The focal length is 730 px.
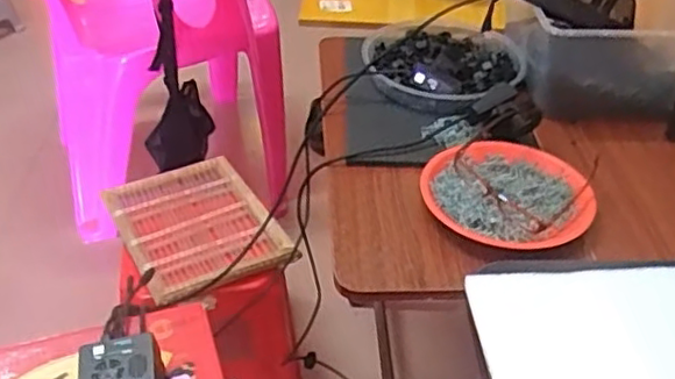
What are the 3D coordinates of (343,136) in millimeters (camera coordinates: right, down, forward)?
(9, -75, 1031)

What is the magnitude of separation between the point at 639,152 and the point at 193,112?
2.874 feet

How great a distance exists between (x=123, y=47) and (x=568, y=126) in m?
0.900

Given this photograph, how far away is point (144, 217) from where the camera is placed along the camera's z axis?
3.966 feet

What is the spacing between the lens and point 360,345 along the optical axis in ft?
4.697

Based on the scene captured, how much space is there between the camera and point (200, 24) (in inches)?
55.30

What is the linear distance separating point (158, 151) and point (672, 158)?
0.949 metres

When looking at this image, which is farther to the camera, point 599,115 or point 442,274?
point 599,115

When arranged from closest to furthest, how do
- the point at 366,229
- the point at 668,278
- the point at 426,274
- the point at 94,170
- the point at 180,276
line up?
the point at 668,278 < the point at 426,274 < the point at 366,229 < the point at 180,276 < the point at 94,170

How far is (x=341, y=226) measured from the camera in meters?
0.829

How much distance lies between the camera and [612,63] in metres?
0.978

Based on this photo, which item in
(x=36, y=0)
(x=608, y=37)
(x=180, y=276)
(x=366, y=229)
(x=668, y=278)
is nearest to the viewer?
(x=668, y=278)

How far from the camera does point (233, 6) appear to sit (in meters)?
1.389

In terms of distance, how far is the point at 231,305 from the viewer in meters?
1.103

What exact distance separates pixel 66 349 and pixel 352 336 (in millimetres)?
744

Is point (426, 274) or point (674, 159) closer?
point (426, 274)

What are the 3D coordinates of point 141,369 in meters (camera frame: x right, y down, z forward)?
(-0.187, 0.172, 0.692)

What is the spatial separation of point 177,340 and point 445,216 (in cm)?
32.2

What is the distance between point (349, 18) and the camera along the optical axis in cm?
142.9

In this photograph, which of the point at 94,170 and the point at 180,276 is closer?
the point at 180,276

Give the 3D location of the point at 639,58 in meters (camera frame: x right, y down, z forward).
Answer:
(0.412, -0.178, 0.989)

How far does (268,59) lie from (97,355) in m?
0.928

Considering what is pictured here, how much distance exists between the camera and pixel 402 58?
1117 millimetres
